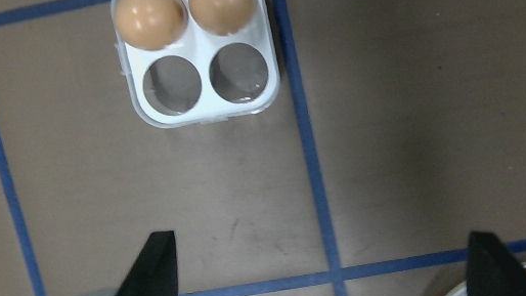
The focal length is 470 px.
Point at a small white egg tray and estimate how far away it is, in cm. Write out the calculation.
Pixel: (198, 45)
Opposite edges: (120, 58), (270, 29)
Size in the image = √((270 − 120)² + (58 − 29)²) = 153 px
Actual size ≈ 10.2 cm
Distance = focal length × actual size / size in the image = 470 × 10.2 / 153 = 31.3 cm
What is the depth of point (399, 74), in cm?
33.6
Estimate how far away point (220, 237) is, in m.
0.362
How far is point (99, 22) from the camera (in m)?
0.346
